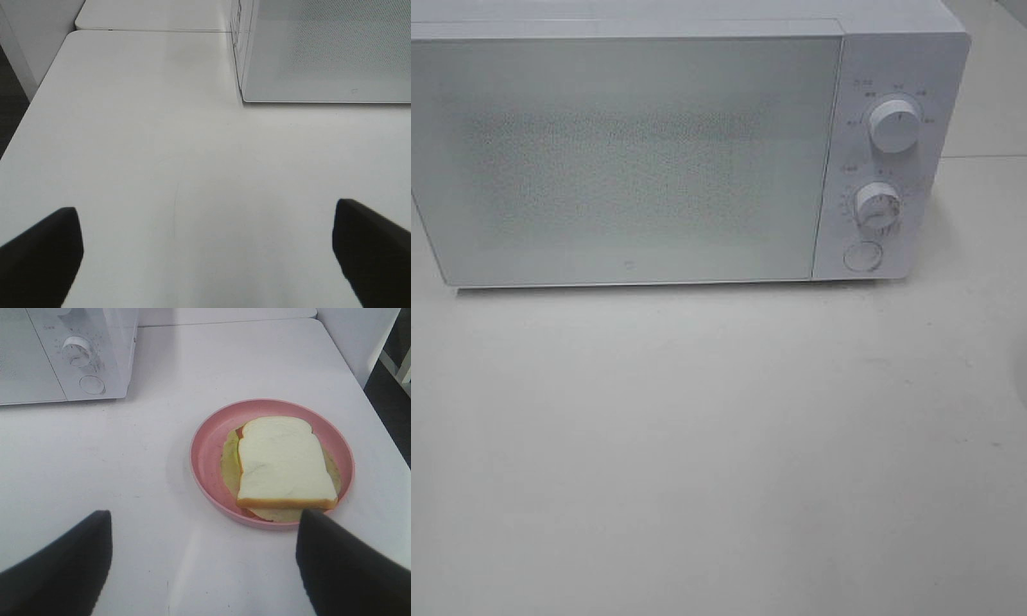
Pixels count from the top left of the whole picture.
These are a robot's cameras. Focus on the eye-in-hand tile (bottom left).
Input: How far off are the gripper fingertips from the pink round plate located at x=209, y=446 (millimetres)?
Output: Approximately 328 millimeters
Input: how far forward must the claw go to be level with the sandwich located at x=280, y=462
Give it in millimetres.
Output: Approximately 248 millimeters
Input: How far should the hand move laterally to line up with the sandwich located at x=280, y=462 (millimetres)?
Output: Right 95 millimeters
